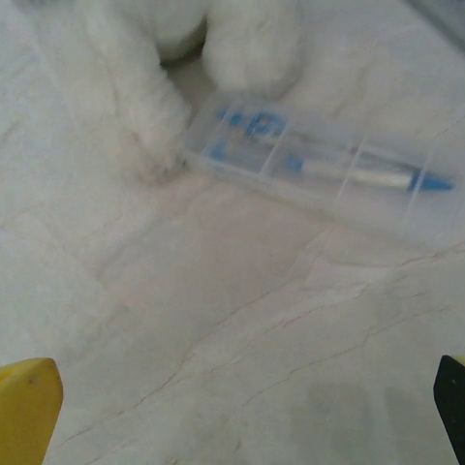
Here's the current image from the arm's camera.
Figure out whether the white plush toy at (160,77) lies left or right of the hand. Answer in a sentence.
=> The answer is left.
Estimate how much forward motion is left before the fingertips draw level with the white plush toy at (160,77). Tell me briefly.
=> Roughly 4.6 inches.
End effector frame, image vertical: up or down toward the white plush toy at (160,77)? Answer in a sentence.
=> Go up to aim at the white plush toy at (160,77).
